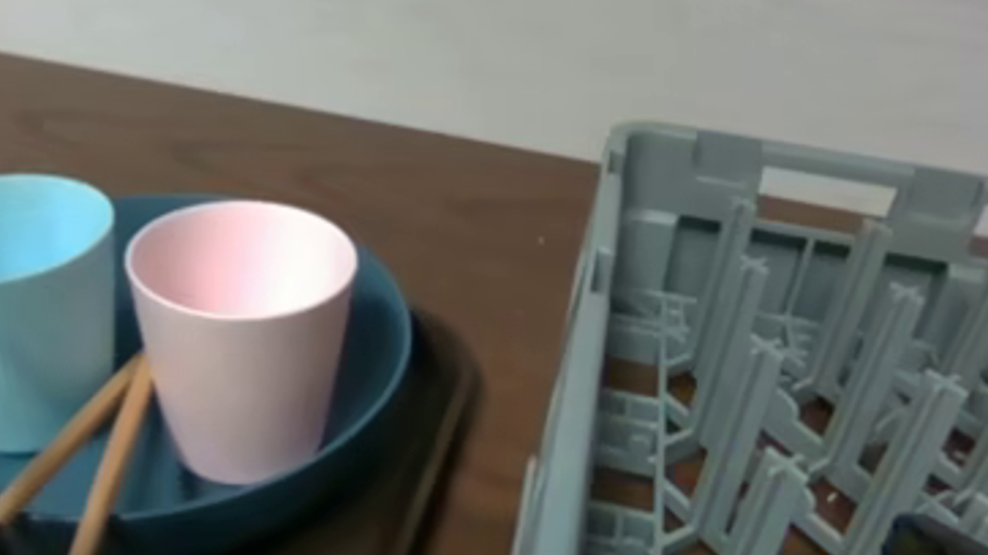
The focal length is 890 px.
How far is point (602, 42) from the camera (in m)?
0.563
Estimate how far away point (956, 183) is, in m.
0.367
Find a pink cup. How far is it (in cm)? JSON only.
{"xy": [238, 265], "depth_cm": 32.4}
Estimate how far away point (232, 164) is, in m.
0.556
